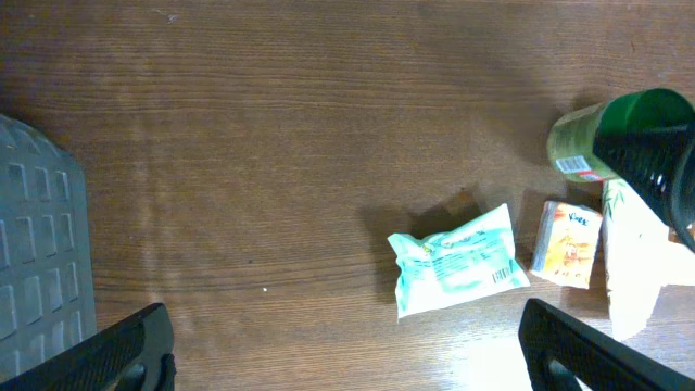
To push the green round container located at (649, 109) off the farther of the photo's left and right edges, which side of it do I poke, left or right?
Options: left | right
right
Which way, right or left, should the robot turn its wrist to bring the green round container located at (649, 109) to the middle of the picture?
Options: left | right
right
